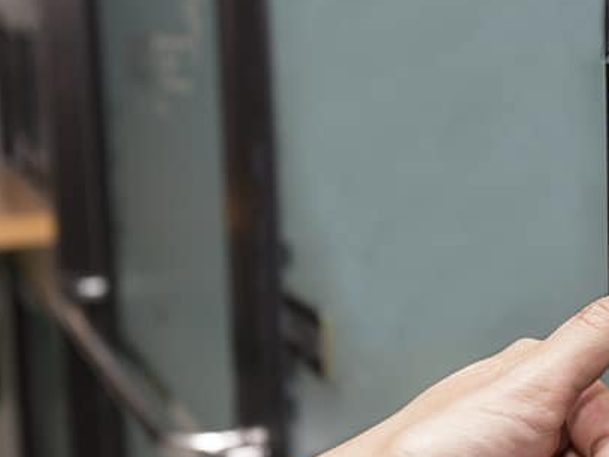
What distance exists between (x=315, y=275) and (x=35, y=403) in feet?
6.00

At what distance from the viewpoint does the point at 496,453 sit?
0.55 metres

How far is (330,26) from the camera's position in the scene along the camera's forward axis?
1.05 m

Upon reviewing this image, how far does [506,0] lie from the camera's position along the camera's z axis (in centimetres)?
76

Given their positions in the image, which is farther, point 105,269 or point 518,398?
point 105,269

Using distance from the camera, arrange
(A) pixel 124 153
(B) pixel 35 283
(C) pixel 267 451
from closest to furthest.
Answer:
(C) pixel 267 451 → (A) pixel 124 153 → (B) pixel 35 283

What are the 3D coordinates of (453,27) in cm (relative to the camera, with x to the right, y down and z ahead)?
(9, -12, 83)

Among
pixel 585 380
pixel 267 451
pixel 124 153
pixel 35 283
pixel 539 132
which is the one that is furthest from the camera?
pixel 35 283

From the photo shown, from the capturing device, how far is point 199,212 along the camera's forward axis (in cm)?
155

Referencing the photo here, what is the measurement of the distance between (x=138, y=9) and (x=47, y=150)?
1.74ft

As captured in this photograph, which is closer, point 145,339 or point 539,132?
point 539,132

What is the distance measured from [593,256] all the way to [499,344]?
132 mm

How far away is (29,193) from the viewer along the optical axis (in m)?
2.66

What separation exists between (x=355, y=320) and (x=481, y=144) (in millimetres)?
295

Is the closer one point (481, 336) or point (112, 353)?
point (481, 336)

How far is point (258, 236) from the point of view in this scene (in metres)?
1.25

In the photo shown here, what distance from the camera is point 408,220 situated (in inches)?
36.7

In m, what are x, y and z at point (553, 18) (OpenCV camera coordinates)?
(0.13, -0.11, 0.71)

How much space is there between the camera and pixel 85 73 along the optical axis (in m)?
2.03

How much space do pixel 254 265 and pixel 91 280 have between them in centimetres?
83

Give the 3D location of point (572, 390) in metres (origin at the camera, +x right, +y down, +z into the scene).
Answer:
(0.10, 0.06, 0.54)

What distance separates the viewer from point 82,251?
2145 millimetres

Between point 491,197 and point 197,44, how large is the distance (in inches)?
28.9
